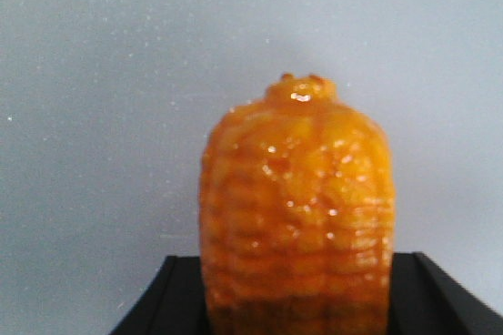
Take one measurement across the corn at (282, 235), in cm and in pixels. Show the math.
Real size: about 3.8 cm
Edge pixels: (200, 235), (392, 235)
Apparent size = 392 - 200 = 192 px
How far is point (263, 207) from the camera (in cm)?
8.1
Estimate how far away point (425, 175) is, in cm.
13.0
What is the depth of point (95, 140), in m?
0.121
